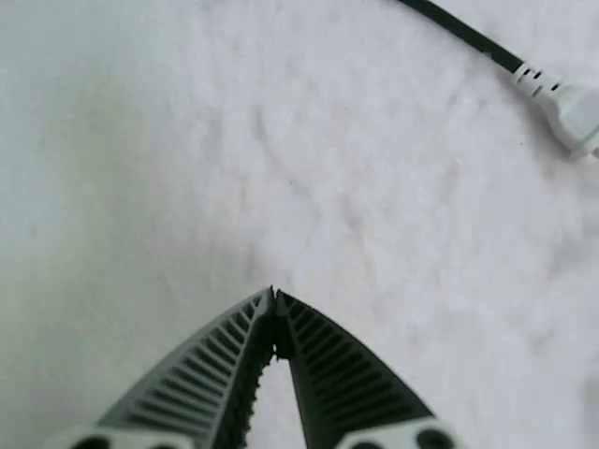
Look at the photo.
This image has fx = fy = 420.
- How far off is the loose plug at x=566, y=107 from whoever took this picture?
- 14.2 cm
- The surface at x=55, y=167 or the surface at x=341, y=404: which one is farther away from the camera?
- the surface at x=55, y=167
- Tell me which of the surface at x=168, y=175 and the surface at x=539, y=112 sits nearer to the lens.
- the surface at x=539, y=112
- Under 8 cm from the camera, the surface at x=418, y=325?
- no
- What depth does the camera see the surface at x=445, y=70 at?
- 16.1 cm
